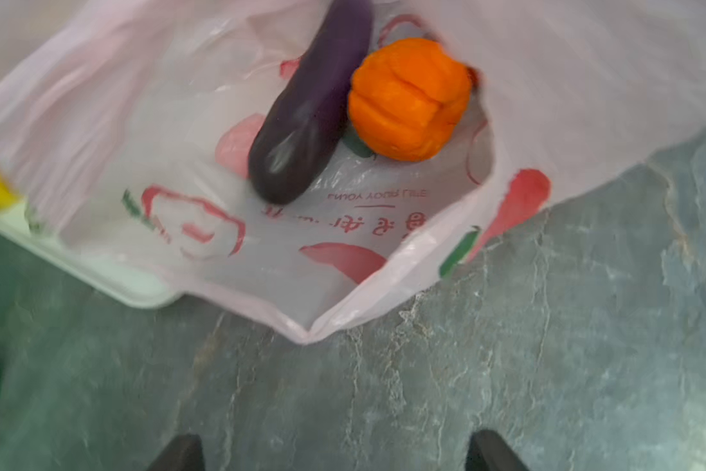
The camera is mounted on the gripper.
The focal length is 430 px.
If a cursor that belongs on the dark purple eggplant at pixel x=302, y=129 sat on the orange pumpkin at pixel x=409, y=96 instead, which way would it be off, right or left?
Right
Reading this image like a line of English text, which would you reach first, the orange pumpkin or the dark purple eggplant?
The dark purple eggplant
